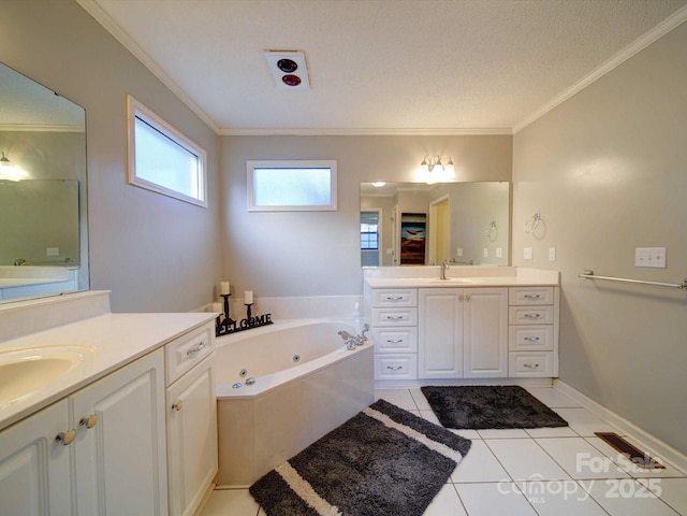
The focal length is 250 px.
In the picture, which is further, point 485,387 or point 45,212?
point 485,387

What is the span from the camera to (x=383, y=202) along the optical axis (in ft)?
8.56

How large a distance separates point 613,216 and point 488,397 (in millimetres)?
1527

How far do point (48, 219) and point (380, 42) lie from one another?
1870 millimetres

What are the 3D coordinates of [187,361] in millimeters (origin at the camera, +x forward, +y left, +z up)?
(1038, 642, -426)

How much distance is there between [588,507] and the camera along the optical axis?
116 cm

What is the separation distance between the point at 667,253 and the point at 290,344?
2.58 metres

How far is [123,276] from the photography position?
1.42m

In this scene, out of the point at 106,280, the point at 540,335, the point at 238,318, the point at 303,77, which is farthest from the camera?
the point at 238,318

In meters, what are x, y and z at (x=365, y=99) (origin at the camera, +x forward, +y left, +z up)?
(2.02, -0.18, 1.27)

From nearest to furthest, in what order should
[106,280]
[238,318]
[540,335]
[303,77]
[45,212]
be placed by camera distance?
[45,212] → [106,280] → [303,77] → [540,335] → [238,318]

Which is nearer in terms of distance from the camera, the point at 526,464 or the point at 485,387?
the point at 526,464

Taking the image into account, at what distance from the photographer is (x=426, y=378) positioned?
2121 mm

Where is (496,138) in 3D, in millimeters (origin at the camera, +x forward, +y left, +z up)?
(2576, -1561, 1221)

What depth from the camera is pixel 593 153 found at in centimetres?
176

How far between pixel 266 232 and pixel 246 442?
1.79 meters

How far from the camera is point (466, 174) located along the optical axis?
2613mm

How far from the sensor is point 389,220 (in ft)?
8.59

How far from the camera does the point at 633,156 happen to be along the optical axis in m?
1.52

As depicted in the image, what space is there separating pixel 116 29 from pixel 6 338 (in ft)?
5.19

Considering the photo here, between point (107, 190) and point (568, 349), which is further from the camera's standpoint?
point (568, 349)

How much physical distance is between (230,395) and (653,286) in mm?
2386

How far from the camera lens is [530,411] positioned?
1.81 meters
